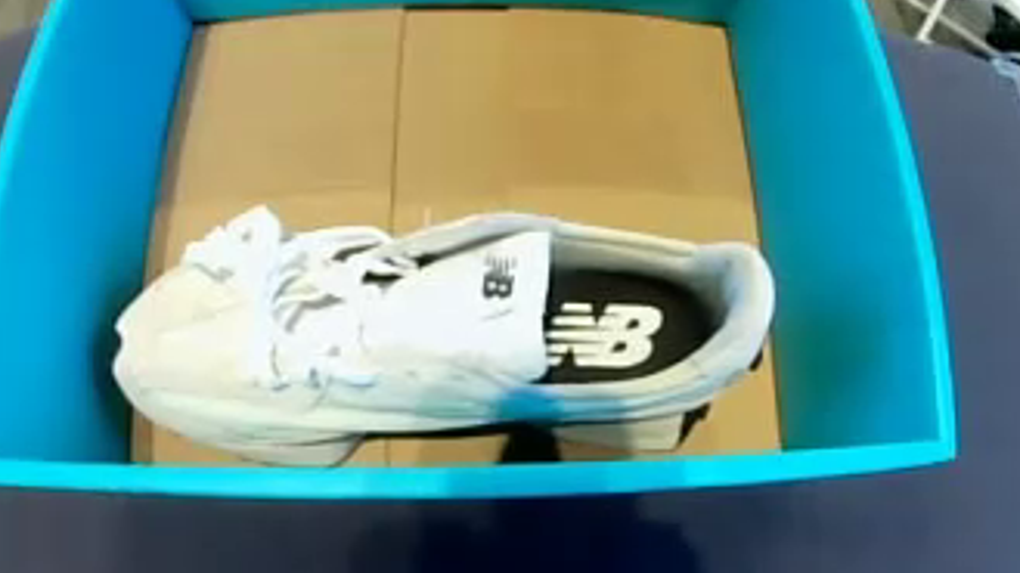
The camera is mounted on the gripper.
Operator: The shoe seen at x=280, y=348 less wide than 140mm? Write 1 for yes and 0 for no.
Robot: 1
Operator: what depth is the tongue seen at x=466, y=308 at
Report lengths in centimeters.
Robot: ~21.7cm
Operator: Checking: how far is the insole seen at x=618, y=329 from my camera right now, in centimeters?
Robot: ~28.8cm
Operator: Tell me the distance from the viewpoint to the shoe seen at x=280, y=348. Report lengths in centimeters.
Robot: ~23.5cm
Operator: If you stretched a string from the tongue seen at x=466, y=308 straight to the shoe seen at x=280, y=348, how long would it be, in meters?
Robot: ~0.077m
